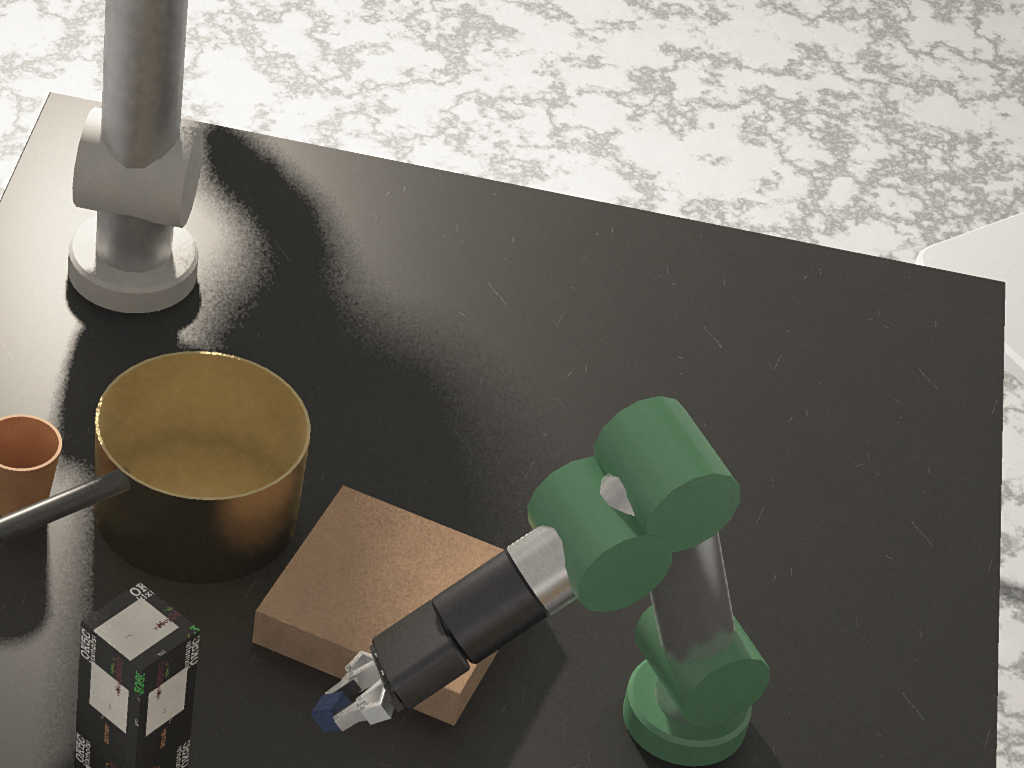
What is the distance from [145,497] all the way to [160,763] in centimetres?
27.3

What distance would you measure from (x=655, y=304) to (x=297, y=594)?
0.627 metres

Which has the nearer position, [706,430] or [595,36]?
[706,430]

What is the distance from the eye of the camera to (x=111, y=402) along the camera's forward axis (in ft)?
8.679

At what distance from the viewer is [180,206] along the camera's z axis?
9.160 feet

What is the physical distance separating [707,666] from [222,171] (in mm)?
919

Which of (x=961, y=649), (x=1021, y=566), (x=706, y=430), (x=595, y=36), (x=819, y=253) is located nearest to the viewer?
(x=961, y=649)

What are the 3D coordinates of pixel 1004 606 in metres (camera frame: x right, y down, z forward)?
(0.632, 0.286, 3.598)

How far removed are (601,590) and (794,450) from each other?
620 millimetres

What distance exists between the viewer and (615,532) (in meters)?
2.267

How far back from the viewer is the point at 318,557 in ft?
8.542

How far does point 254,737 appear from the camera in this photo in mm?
2493

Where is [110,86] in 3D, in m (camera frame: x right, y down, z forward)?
(-0.391, -0.289, 2.727)

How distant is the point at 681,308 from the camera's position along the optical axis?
3007 millimetres

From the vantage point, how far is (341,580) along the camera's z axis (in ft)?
8.485

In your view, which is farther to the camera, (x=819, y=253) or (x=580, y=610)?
(x=819, y=253)

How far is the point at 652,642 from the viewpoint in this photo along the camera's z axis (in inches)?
98.66

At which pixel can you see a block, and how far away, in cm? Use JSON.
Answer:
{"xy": [329, 710], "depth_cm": 230.9}

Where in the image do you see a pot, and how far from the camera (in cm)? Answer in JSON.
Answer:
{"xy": [191, 452], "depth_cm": 273.9}
